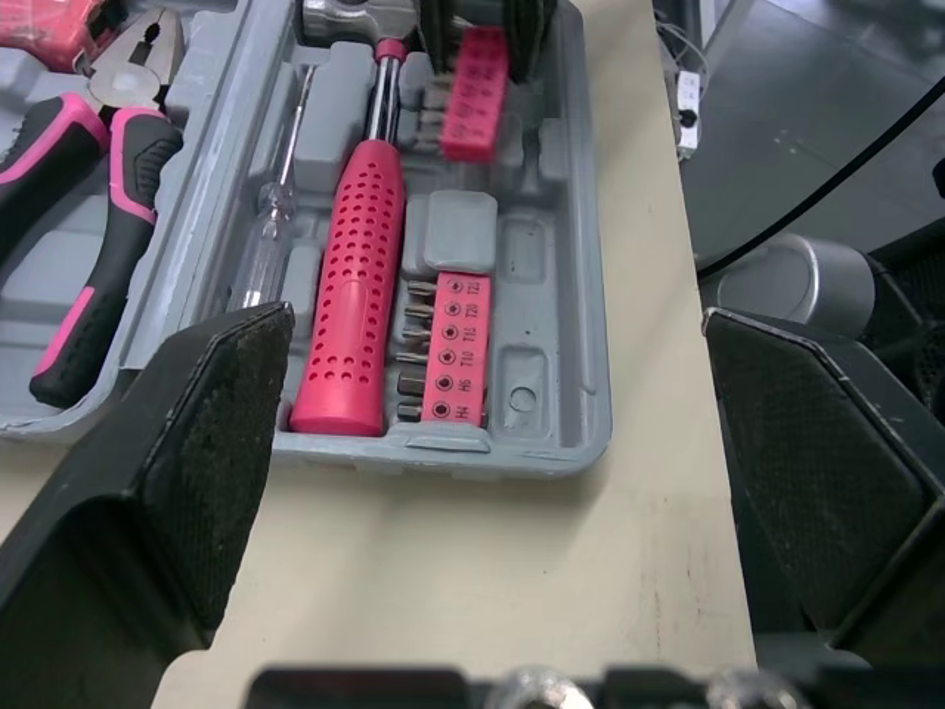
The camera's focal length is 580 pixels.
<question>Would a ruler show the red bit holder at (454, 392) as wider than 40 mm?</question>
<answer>No.</answer>
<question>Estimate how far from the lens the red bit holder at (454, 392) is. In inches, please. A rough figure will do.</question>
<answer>6</answer>
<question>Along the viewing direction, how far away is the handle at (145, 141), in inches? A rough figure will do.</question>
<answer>7</answer>
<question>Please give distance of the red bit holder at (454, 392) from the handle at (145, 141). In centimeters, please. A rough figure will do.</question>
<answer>12</answer>
